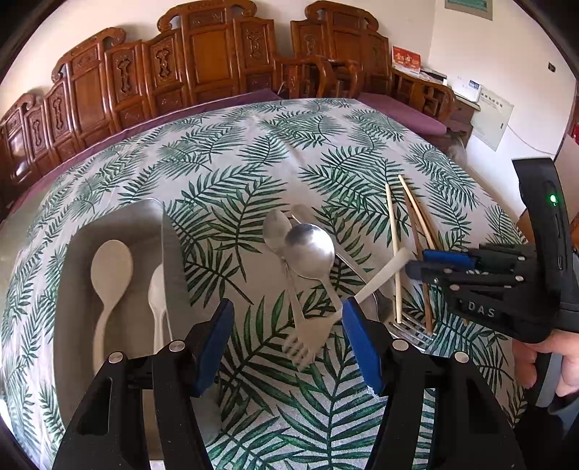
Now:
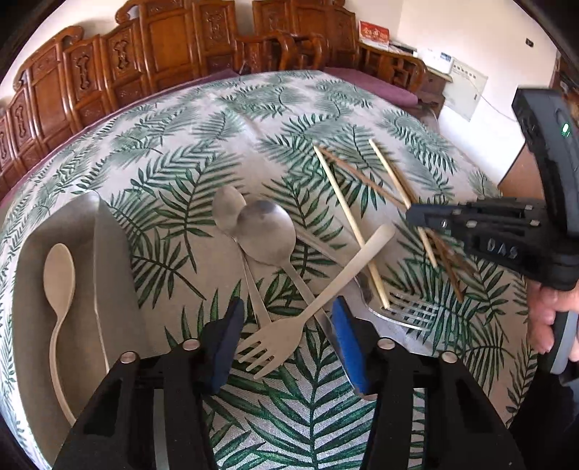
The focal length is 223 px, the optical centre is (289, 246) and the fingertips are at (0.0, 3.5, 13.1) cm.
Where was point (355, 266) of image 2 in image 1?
[375, 283]
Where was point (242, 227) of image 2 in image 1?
[288, 247]
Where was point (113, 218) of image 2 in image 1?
[171, 226]
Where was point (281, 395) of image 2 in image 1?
[309, 387]
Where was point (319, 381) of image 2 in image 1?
[341, 378]
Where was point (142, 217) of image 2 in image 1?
[194, 227]
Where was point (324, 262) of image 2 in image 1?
[353, 282]
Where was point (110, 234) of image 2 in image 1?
[167, 239]
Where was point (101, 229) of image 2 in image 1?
[164, 234]
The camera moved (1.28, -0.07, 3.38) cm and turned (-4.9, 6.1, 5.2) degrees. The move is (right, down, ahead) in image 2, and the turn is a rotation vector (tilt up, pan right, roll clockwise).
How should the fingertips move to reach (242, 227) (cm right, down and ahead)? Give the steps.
Match in image 1: (288, 247)
Lens distortion: small
With the camera's turn undone = (288, 247) rotated by (4.9, -6.1, -5.2) degrees = (263, 229)
Disparity in x = 263 − 242 = 21 px
Pixels from centre = 263 − 289 = -26 px
Depth = (focal length × move right − pixels from centre × move ahead) ÷ disparity = (223 × 1.28 − (-26) × 3.38) ÷ 21 = (285.44 − (-87.88)) ÷ 21 = 373.32 ÷ 21 = 17.8 cm
Right of the camera = (x − centre x) × depth ÷ focal length = (242 − 289) × 17.8 ÷ 223 = -3.8 cm
Down from the camera = (y − centre y) × depth ÷ focal length = (227 − 246) × 17.8 ÷ 223 = -1.5 cm
From the fingertips = (right, down, depth) − fingertips = (-3.8, -1.5, 17.8) − (0.0, 3.5, 13.1) = (-3.8, -5.0, 4.7) cm
Between the fingers? no
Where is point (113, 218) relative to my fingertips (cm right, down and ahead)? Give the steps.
Match in image 1: (171, 226)
Lens distortion: too large to triangulate
Estimated depth ≈ 14.0 cm
Right of the camera ≈ -14.4 cm
Down from the camera ≈ -2.3 cm
From the fingertips = (right, down, depth) − fingertips = (-14.4, -2.3, 14.0) − (0.0, 3.5, 13.1) = (-14.4, -5.8, 0.9) cm
Between the fingers? no
